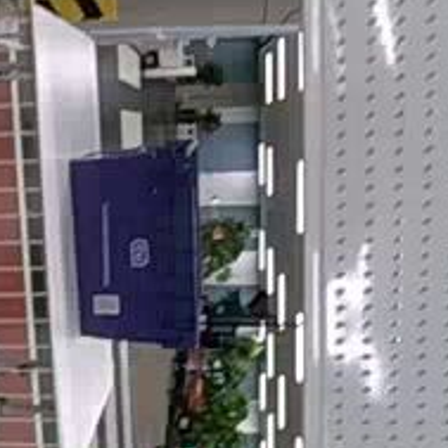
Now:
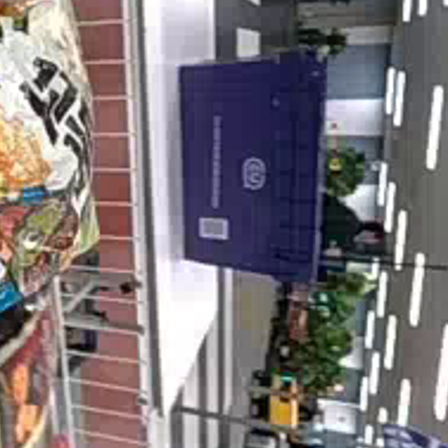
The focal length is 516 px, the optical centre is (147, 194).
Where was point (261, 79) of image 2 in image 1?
[140, 171]
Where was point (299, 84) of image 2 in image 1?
[173, 174]
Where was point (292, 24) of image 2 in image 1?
[171, 105]
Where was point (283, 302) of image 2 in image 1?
[179, 372]
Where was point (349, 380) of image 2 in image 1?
[248, 445]
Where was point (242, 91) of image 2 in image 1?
[126, 181]
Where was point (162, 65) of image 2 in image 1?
[55, 161]
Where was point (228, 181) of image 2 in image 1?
[117, 261]
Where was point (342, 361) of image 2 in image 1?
[239, 426]
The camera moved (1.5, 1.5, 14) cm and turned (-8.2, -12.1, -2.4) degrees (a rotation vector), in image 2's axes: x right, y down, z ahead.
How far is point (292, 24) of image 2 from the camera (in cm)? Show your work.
Match in image 1: (171, 105)
Lens distortion: small
Corrected for the turn = (171, 105) rotated by (8.2, 12.1, 2.4) degrees = (292, 25)
Disparity in y = 25 - 24 = 1 px, too small to triangulate
Depth: about 935.5 cm
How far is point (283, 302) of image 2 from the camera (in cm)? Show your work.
Match in image 1: (179, 372)
Lens distortion: small
Corrected for the turn = (179, 372) rotated by (8.2, 12.1, 2.4) degrees = (282, 301)
Disparity in x = 282 - 283 = -1 px, too small to triangulate
Depth: about 893.5 cm
